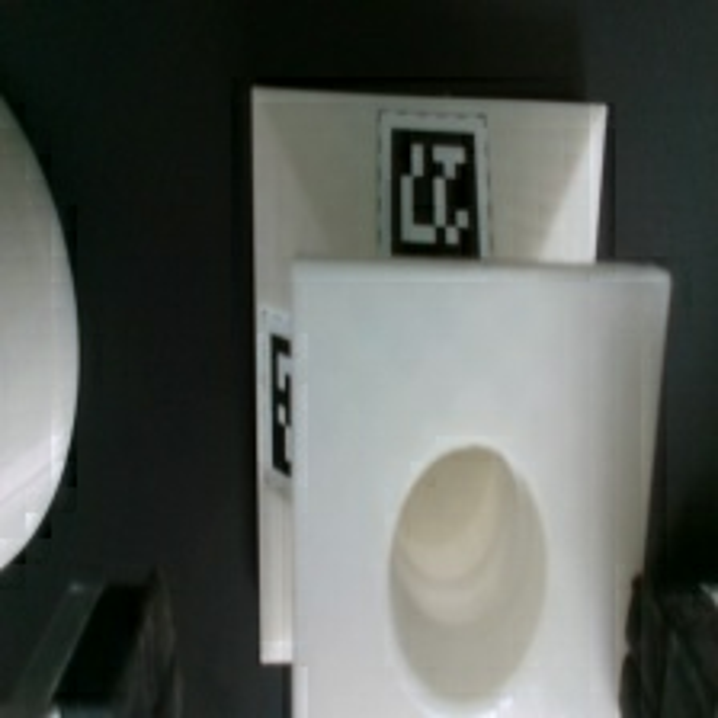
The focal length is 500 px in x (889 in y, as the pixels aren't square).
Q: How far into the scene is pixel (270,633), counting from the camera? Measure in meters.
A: 0.136
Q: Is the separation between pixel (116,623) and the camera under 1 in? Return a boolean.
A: false
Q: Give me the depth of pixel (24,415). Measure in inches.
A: 4.9
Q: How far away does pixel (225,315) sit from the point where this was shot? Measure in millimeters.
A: 137
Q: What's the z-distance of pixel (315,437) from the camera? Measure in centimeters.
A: 7.4
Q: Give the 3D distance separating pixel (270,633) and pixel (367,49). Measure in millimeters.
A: 90
